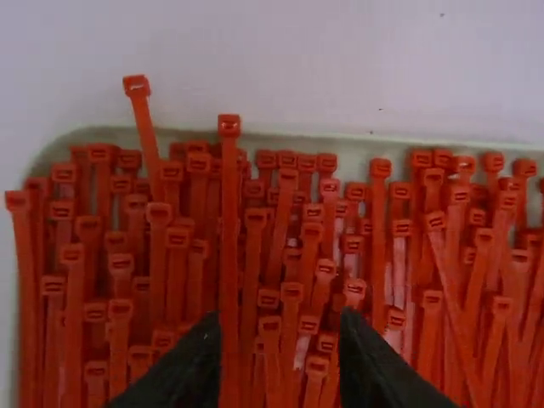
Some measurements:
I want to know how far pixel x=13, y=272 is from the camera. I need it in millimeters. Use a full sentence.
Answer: Looking through the camera, pixel x=13, y=272 is about 140 mm away.
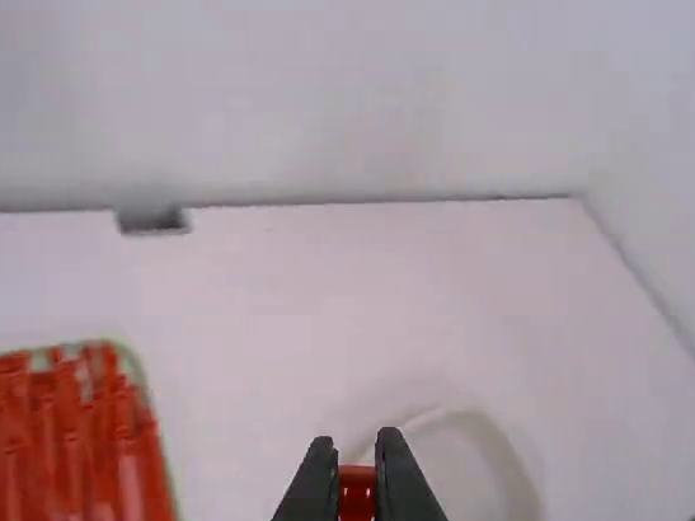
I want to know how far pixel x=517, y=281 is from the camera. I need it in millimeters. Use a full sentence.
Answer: Looking through the camera, pixel x=517, y=281 is about 697 mm away.
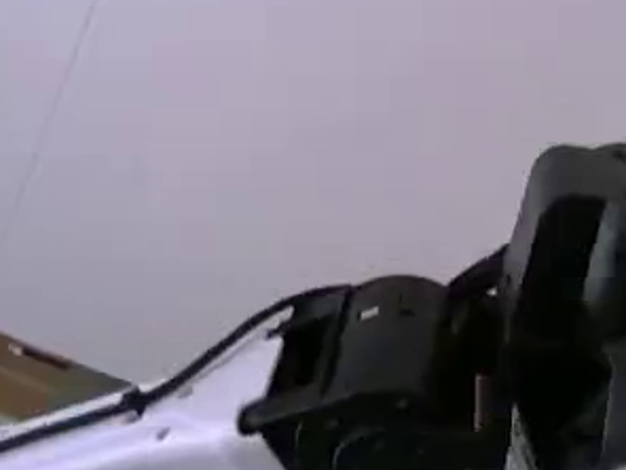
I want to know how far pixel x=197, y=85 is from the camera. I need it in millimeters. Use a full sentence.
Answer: Looking through the camera, pixel x=197, y=85 is about 835 mm away.
